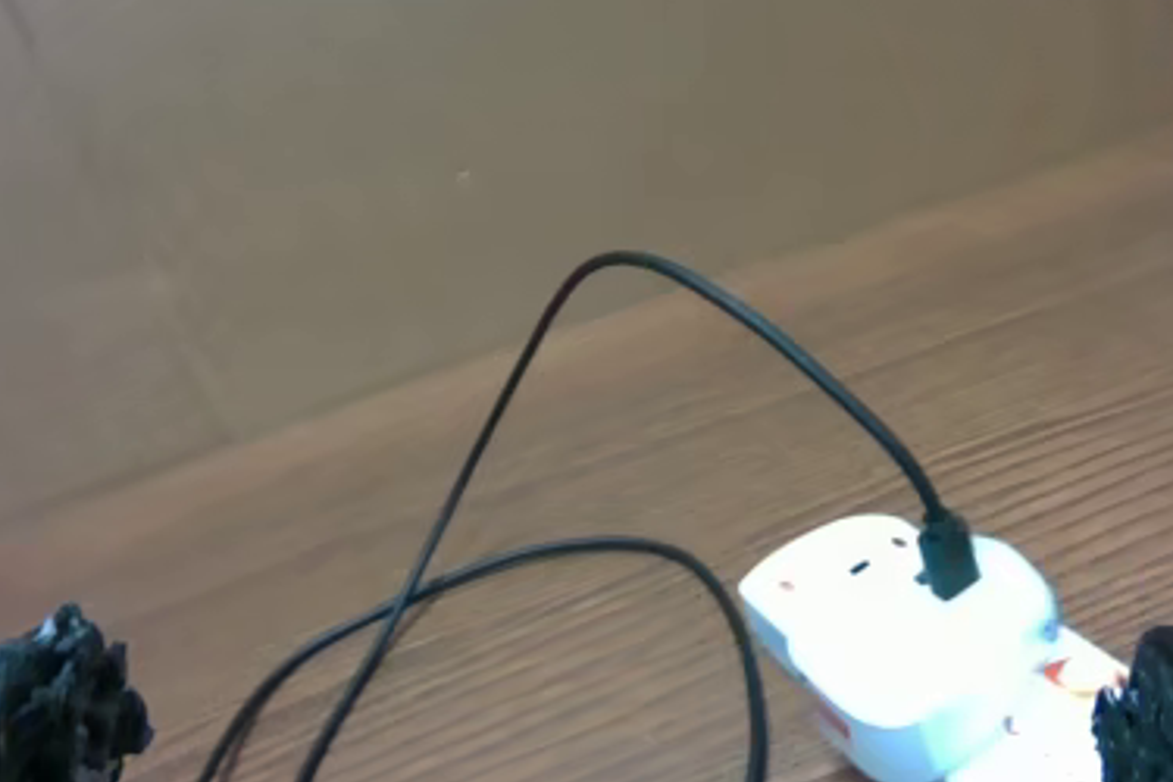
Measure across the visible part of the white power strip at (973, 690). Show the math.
True size: about 6.3 cm
Edge pixels: (874, 777), (1056, 619)
Size in pixels = sqrt((1056 - 874)^2 + (777 - 619)^2) = 241 px
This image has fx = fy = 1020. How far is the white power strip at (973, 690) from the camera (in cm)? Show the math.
Distance from the camera = focal length * true size / size in pixels = 1020 * 6.3 / 241 = 26.7 cm
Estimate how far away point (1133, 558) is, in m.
0.339
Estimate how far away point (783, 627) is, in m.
0.321
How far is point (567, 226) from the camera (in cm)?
61.9
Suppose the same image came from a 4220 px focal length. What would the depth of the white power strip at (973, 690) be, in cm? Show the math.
Distance from the camera = focal length * true size / size in pixels = 4220 * 6.3 / 241 = 110.3 cm
